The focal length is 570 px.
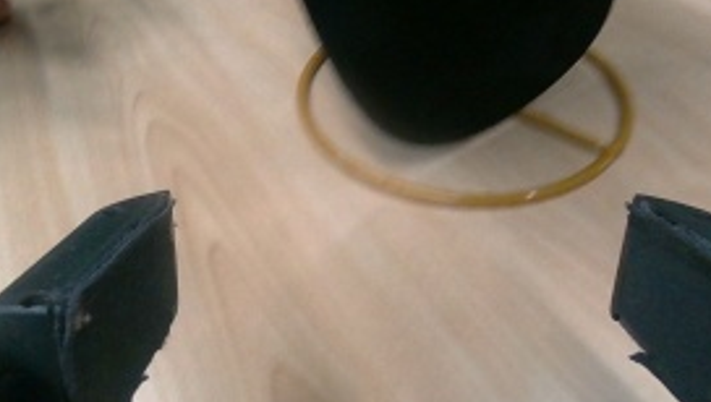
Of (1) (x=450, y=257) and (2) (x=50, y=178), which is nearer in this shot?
(1) (x=450, y=257)

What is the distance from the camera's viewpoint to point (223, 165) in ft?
0.82

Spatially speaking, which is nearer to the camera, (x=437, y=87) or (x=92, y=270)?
(x=92, y=270)

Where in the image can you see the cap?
[453,6]

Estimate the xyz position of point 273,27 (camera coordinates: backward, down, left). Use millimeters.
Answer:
(-336, -103, 49)

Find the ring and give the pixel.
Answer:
(466, 194)

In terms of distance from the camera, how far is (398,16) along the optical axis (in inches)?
7.94

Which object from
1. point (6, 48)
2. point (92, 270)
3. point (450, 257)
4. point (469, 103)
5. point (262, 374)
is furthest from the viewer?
point (6, 48)

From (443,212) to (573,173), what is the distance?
6.1cm

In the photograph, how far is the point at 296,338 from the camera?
18.9 cm

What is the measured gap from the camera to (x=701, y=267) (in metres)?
0.08

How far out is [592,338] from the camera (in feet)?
0.62

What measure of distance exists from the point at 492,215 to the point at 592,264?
0.04m

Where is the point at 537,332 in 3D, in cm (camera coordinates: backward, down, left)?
(-19.0, 4.4, -6.0)

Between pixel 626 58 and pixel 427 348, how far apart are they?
209mm

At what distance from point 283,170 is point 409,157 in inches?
2.18

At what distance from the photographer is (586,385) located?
177 mm

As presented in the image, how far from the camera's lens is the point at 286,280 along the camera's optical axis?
205mm

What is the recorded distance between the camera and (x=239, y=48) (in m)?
0.32
